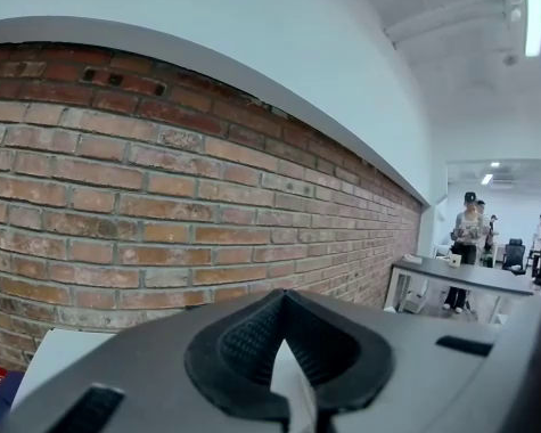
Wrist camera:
Prompt: does the spot at pixel <236, 238> exceed 30 centimeters in distance from the camera
Write 1 for yes and 0 for no.
Response: 1

Prompt: the depth at the spot at pixel <387, 182>? Answer in centimeters. Digits only.
Response: 111.2

Prompt: What's the camera's distance to the spot at pixel <399, 247>? Answer in centimeters. Digits only.
Response: 143.9

Prompt: How much further from the lens than the spot at pixel <349, 79> is the spot at pixel <385, 189>? Answer in centimeters. Digits only.
Response: 56.6

Prompt: Where along the depth axis is the spot at pixel <320, 55>, counting from the camera? Answer in centimeters. Digits only.
Response: 43.4

Prompt: The spot at pixel <231, 291> and the spot at pixel <349, 79>: distance? Answer in centimeters. Digits only.
Response: 89.4

